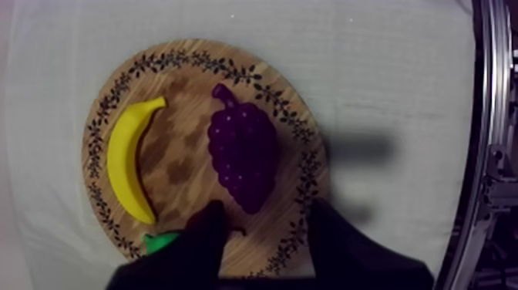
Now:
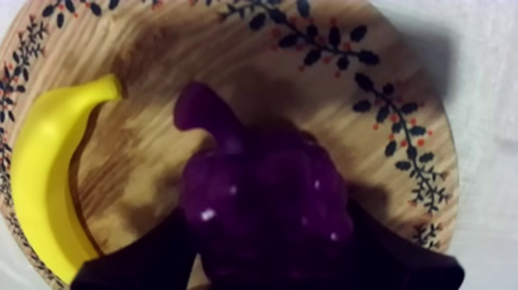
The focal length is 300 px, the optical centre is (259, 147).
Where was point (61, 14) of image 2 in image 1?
[138, 72]
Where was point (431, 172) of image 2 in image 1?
[298, 121]
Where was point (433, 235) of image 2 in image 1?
[314, 157]
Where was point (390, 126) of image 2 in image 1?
[272, 102]
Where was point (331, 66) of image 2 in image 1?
[244, 83]
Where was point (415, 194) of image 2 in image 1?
[294, 134]
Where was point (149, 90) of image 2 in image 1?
[178, 102]
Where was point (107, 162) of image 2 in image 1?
[157, 139]
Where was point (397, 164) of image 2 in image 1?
[280, 119]
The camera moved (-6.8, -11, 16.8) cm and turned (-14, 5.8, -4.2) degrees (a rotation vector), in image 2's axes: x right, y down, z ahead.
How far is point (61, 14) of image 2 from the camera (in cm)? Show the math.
Match in image 1: (138, 72)
Lens distortion: too large to triangulate
Depth: about 11.5 cm
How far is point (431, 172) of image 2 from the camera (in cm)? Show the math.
Match in image 1: (298, 121)
Lens distortion: too large to triangulate
Depth: about 12.6 cm
